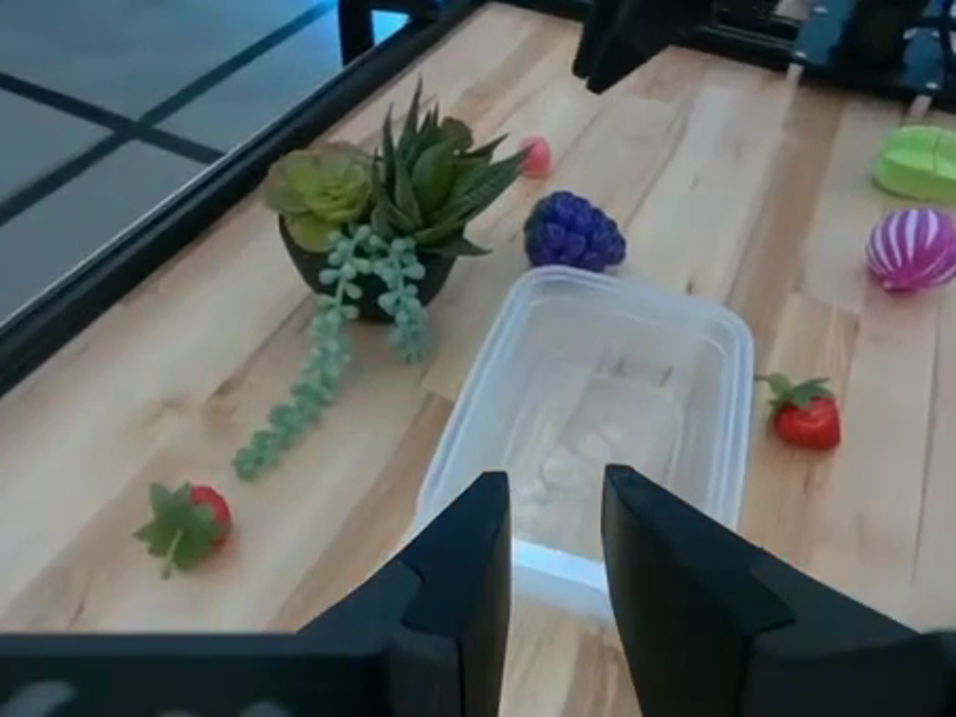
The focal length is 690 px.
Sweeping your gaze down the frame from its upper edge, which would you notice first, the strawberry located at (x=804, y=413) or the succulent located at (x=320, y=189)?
The succulent

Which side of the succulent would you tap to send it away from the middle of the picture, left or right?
Right

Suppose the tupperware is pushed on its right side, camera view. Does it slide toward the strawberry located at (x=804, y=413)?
No

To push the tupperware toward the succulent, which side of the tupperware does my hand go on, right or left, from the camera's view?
Right

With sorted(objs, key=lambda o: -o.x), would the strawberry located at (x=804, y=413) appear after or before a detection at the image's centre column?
Before

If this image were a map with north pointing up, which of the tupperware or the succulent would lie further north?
The succulent

